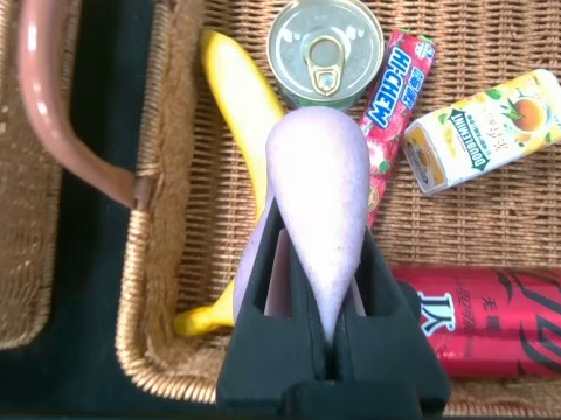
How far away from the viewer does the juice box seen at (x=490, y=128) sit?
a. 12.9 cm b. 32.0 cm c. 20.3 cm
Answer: c
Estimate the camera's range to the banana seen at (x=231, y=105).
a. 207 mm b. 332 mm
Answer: a
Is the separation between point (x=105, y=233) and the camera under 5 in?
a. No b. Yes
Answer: a
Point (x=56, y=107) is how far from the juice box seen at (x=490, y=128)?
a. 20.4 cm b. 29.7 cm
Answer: a
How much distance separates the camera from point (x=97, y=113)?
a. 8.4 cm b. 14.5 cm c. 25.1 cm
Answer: c
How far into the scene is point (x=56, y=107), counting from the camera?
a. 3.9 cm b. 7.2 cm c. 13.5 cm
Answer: c
